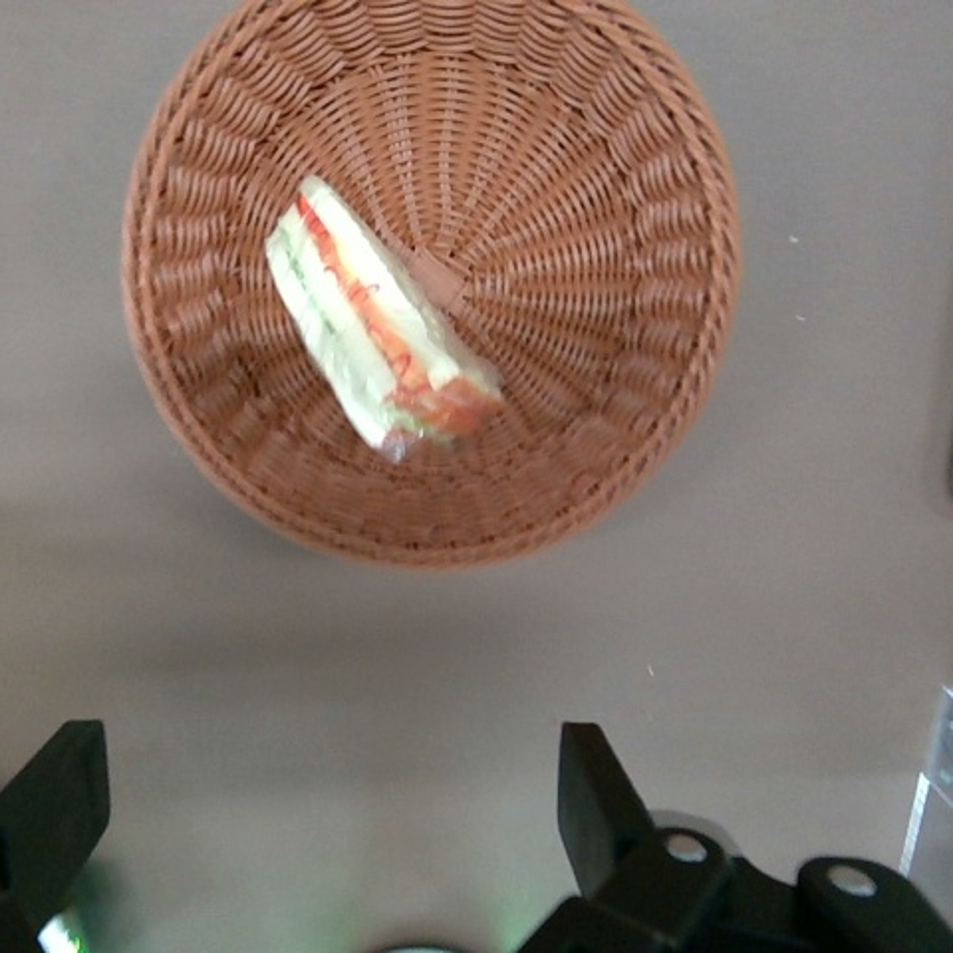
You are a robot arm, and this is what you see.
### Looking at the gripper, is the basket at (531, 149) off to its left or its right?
right

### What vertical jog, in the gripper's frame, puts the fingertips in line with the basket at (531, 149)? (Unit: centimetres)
18.1 centimeters up

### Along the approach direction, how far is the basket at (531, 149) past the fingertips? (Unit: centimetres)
25.0 centimeters

